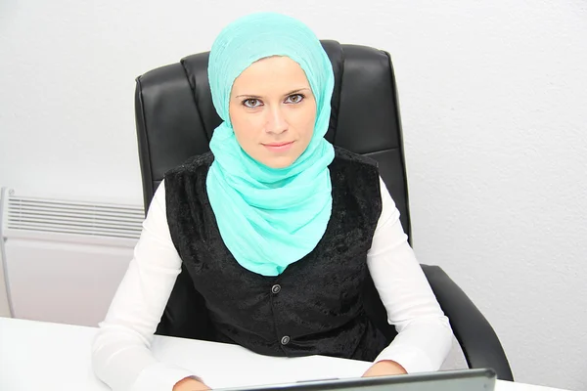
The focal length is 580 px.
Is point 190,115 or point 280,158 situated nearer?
point 280,158

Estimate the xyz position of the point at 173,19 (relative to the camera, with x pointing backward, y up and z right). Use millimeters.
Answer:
(-1472, 449, -305)

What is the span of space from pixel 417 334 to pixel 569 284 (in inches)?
31.6

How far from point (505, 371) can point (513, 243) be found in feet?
2.27

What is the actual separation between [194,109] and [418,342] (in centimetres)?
58

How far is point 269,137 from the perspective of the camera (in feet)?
2.93

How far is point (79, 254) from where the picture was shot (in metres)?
1.71

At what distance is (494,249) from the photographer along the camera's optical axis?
1.56m

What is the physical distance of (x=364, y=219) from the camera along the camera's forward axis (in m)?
1.00

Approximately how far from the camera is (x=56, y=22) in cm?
154

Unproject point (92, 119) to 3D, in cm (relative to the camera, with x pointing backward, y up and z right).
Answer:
(-162, 21, -56)

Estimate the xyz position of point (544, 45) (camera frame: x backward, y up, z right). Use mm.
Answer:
(-1341, 348, 582)

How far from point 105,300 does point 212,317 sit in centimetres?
77

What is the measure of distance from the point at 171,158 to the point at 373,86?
0.41 meters

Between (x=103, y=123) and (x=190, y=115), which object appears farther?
(x=103, y=123)

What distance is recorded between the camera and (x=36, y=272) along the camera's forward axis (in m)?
1.75

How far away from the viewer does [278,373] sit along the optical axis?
34.4 inches

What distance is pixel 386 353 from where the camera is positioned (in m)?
0.92

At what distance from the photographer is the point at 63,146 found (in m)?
1.67

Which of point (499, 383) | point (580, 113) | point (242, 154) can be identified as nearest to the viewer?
point (499, 383)

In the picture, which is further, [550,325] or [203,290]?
[550,325]

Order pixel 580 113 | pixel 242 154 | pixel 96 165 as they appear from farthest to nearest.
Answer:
1. pixel 96 165
2. pixel 580 113
3. pixel 242 154

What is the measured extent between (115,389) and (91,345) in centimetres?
12
